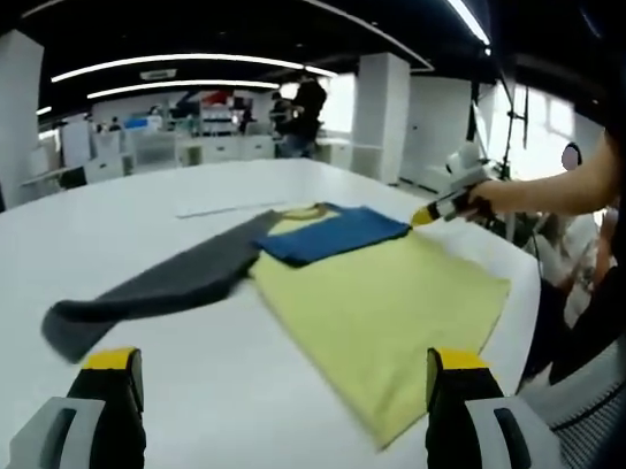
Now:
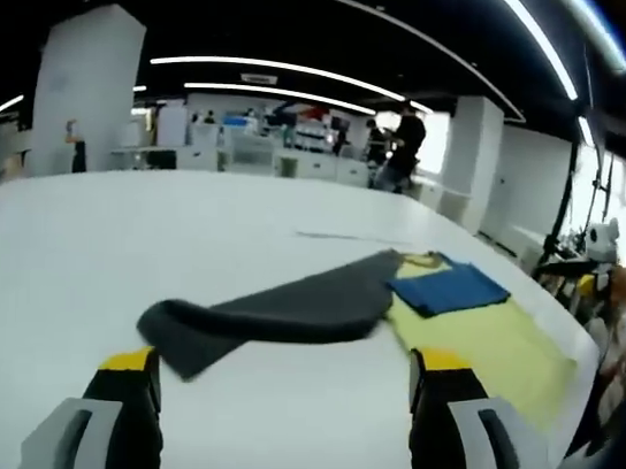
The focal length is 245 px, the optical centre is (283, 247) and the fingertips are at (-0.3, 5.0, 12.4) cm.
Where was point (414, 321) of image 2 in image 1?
[282, 272]
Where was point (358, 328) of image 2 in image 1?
[214, 289]
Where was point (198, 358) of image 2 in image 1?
[81, 345]
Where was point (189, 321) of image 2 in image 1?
[73, 316]
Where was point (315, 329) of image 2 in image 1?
[170, 299]
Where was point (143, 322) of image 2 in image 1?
[43, 326]
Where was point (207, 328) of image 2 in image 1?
[87, 318]
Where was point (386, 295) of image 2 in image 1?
[249, 254]
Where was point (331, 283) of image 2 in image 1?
[197, 254]
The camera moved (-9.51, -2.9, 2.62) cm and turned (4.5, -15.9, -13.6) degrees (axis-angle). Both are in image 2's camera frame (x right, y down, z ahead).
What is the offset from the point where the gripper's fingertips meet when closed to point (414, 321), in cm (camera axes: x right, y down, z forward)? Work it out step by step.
Same point in image 1: (282, 272)
Lens distortion: too large to triangulate
Estimated depth ≈ 26.8 cm
Right of the camera ≈ 16.6 cm
Down from the camera ≈ 9.3 cm
From the fingertips = (right, down, depth) − fingertips = (16.6, 9.3, 26.8) − (-0.3, 5.0, 12.4) = (16.9, 4.3, 14.4) cm
Between the fingers? no
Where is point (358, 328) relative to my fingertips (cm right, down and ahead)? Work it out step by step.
Same point in image 1: (214, 289)
Lens distortion: too large to triangulate
Estimated depth ≈ 25.2 cm
Right of the camera ≈ 8.3 cm
Down from the camera ≈ 8.9 cm
From the fingertips = (right, down, depth) − fingertips = (8.3, 8.9, 25.2) − (-0.3, 5.0, 12.4) = (8.6, 3.9, 12.8) cm
Between the fingers? no
